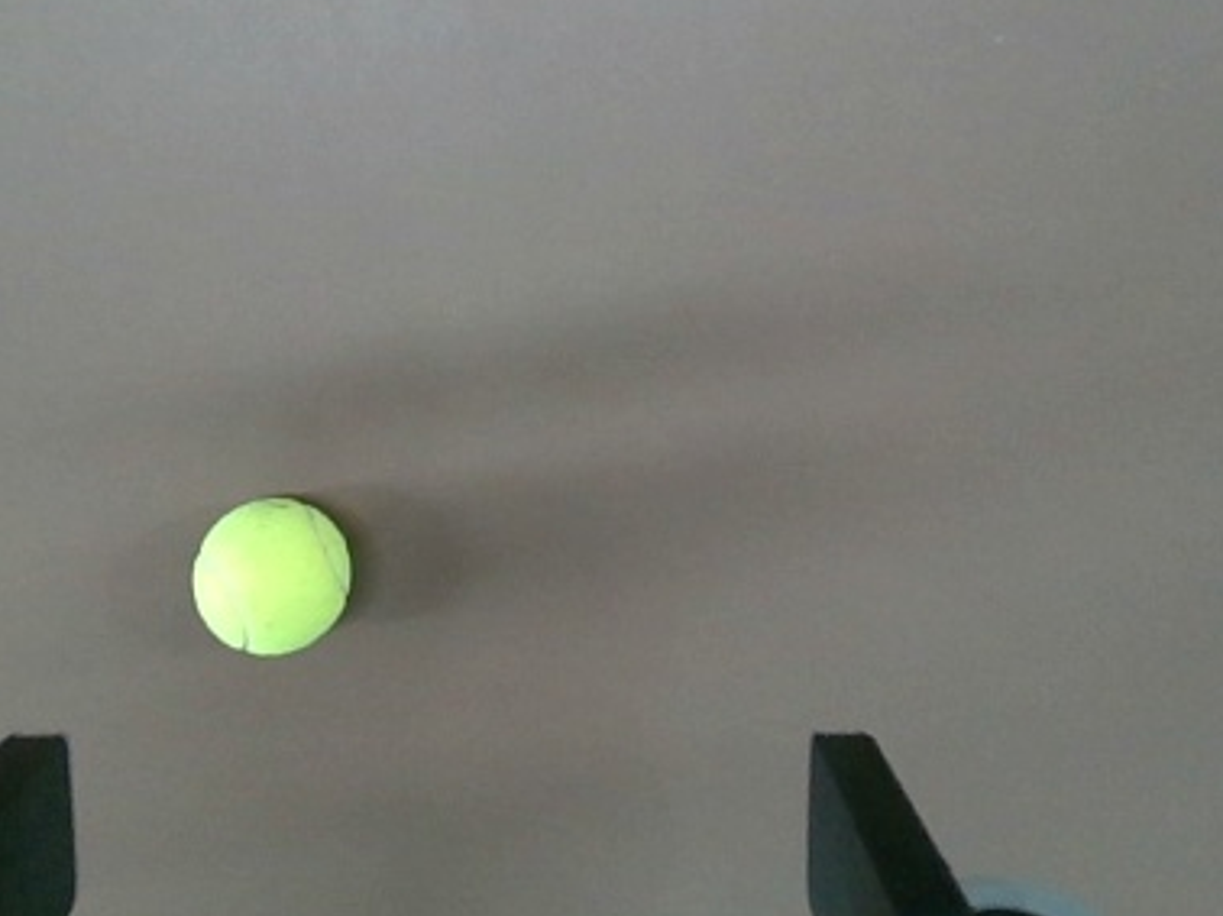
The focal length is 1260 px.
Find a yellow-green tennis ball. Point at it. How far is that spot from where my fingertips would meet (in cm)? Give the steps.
Where the fingertips would meet: at (445, 760), depth ≈ 16.4 cm
Yellow-green tennis ball: at (273, 561), depth ≈ 52.2 cm
Forward = object depth − fingertip depth = 52.2 − 16.4 = 35.8 cm
Right of the fingertips ≈ -9.4 cm
Down from the fingertips ≈ 5.2 cm
Straight-line distance = √(forward² + right² + down²) = √(35.8² + (-9.4)² + 5.2²) = 37.4 cm
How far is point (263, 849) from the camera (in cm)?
59.7
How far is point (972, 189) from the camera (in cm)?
55.5
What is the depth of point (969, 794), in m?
0.597
